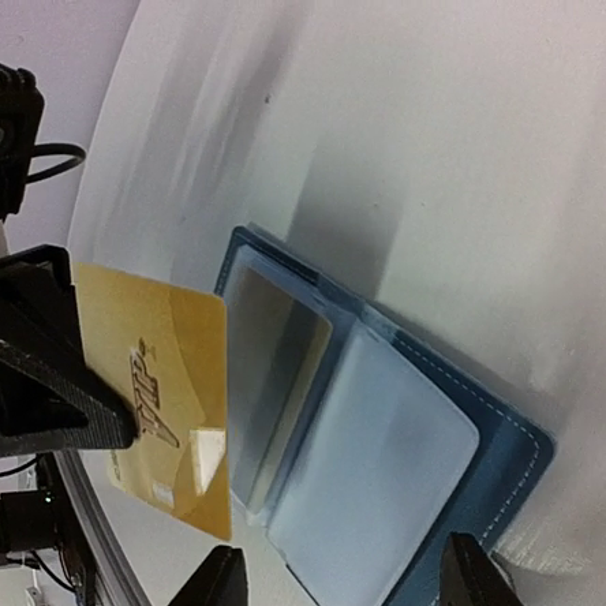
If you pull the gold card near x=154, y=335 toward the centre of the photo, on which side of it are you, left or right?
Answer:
right
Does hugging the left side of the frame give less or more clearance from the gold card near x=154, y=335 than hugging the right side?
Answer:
less
